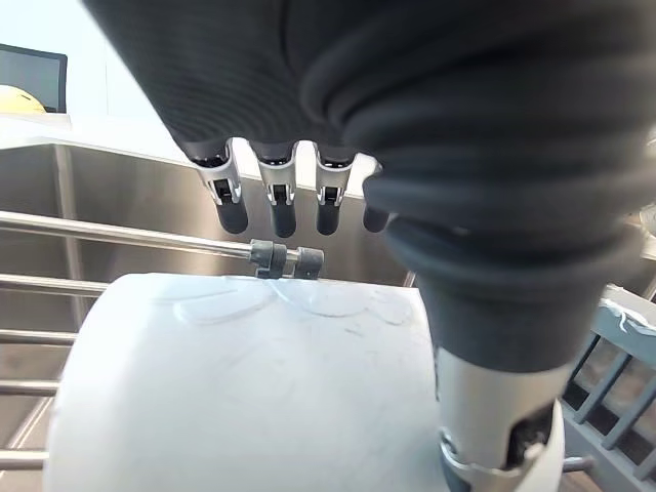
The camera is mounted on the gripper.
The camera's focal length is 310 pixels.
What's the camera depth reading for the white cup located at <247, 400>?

roughly 3 inches

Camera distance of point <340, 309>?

roughly 4 inches

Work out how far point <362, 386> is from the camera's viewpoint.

roughly 3 inches

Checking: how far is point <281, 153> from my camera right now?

roughly 5 inches

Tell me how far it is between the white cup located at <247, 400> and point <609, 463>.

roughly 8 inches

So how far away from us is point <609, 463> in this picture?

roughly 6 inches

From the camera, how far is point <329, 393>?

roughly 3 inches

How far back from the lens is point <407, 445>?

roughly 3 inches

